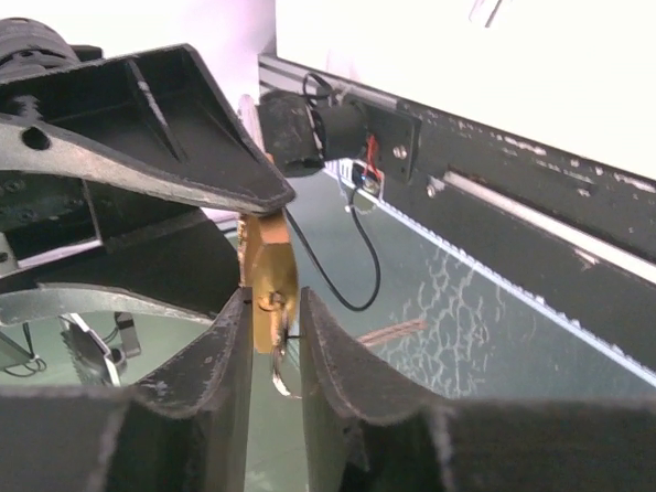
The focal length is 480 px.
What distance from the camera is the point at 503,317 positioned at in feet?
1.481

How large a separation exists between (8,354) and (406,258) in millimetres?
668

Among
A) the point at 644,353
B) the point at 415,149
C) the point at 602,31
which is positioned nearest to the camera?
the point at 602,31

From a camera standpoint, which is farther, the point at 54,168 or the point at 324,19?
the point at 324,19

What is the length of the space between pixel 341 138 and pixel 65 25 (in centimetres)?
43.2

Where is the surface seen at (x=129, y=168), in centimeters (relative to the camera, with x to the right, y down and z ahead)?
(-6.1, -2.4, 13.9)

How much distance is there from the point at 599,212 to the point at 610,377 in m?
0.125

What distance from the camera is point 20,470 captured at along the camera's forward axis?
0.093ft

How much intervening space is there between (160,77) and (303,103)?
1.128 ft

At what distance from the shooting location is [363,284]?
0.658m

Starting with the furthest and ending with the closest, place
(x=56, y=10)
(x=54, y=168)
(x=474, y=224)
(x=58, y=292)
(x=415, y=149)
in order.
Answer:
(x=56, y=10) → (x=415, y=149) → (x=474, y=224) → (x=58, y=292) → (x=54, y=168)

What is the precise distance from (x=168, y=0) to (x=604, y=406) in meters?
0.784

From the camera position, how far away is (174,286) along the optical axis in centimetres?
18.9

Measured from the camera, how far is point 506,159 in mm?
410

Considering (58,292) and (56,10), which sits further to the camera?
(56,10)

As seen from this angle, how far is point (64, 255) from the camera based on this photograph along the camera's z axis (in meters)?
0.205

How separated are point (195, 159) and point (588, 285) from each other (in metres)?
0.326

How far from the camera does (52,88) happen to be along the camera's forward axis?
149 millimetres

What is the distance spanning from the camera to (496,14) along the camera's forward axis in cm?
38.5

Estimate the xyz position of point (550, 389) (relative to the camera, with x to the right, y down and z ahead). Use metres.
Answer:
(0.188, 0.122, 0.423)

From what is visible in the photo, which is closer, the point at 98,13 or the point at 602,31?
the point at 602,31

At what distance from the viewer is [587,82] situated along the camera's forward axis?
0.339 m

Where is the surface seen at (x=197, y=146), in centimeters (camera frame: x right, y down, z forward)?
(-4.4, -3.3, 15.5)
